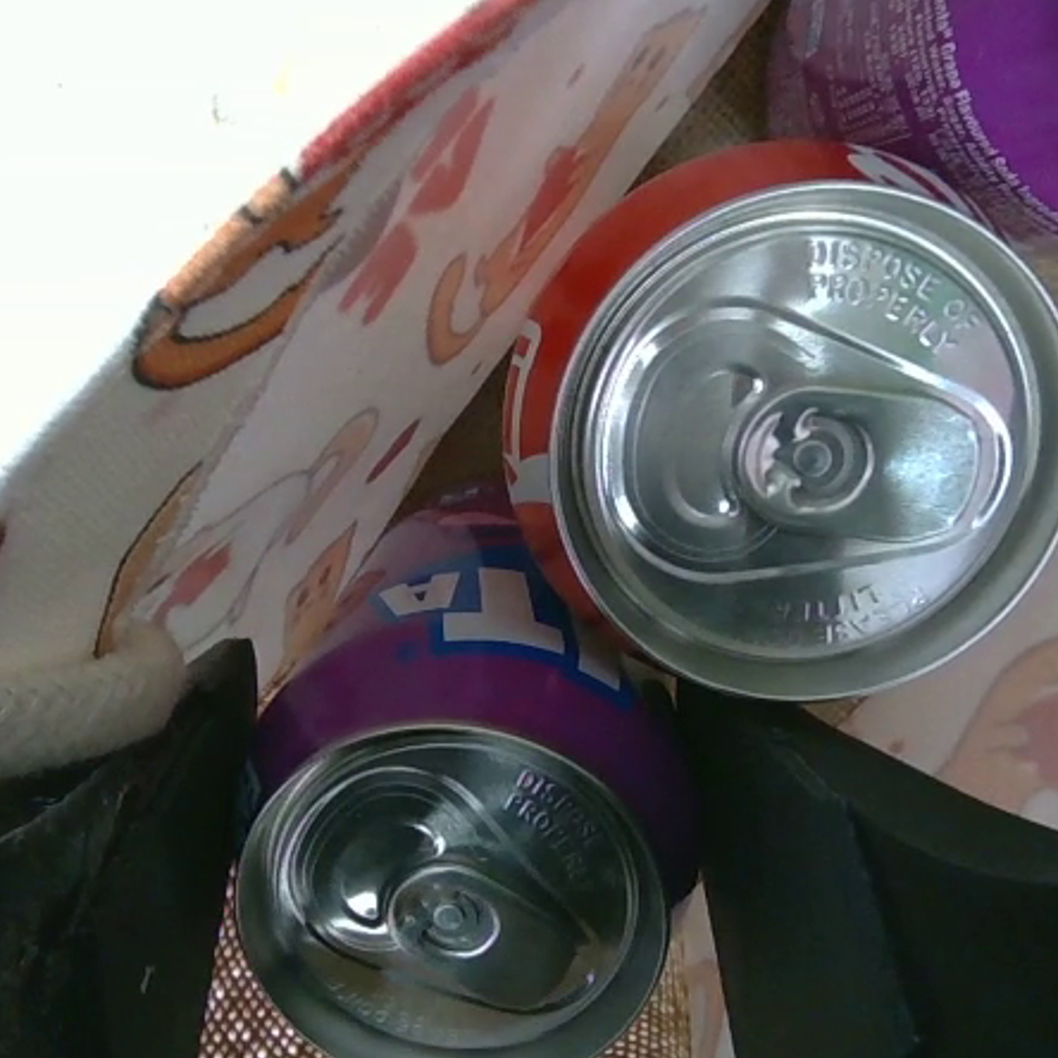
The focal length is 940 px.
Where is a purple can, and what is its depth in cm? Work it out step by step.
Pixel: (470, 849)
Opposite edges: (316, 651), (611, 1041)
Size in the image = sqrt((611 - 316)^2 + (1041 - 651)^2) = 489 px
True size: about 5.9 cm
Distance = focal length * true size / size in the image = 940 * 5.9 / 489 = 11.3 cm
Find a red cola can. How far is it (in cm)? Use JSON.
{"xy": [794, 425], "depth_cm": 9.3}
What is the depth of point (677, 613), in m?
0.101
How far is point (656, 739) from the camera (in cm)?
11.5
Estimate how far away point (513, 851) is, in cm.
10.6
